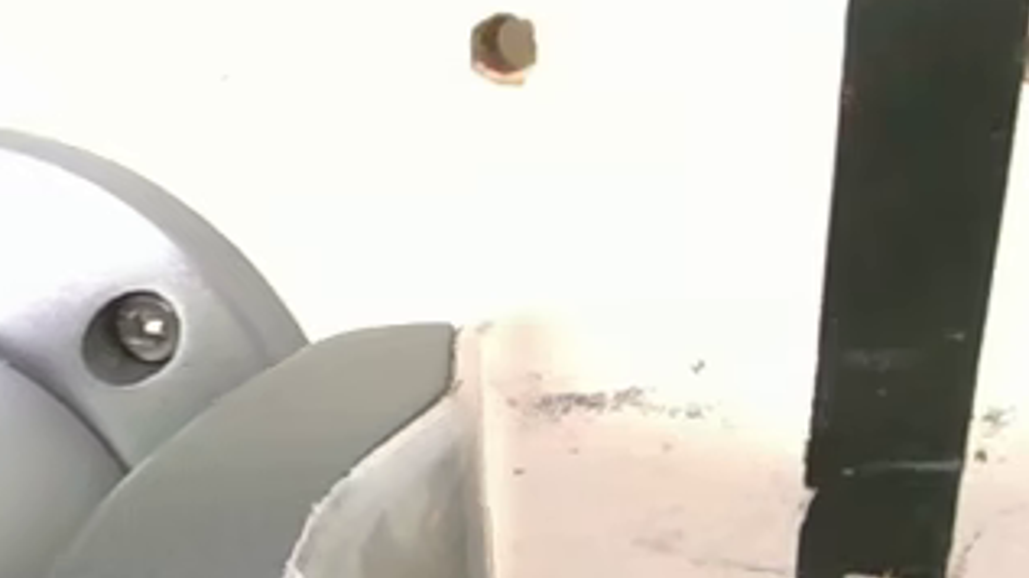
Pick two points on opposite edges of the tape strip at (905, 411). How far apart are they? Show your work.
Actual span: about 2.0 cm
Edges: (814, 398), (971, 422)
Apparent span = sqrt((971 - 814)^2 + (422 - 398)^2) = 159 px
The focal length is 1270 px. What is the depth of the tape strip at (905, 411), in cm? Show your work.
Depth = focal length * actual span / apparent span = 1270 * 2.0 / 159 = 16.0 cm
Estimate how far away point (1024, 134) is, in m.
0.146
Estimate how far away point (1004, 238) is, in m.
0.152
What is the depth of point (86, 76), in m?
0.170
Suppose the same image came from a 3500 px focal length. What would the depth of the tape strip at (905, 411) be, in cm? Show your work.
Depth = focal length * actual span / apparent span = 3500 * 2.0 / 159 = 44.0 cm
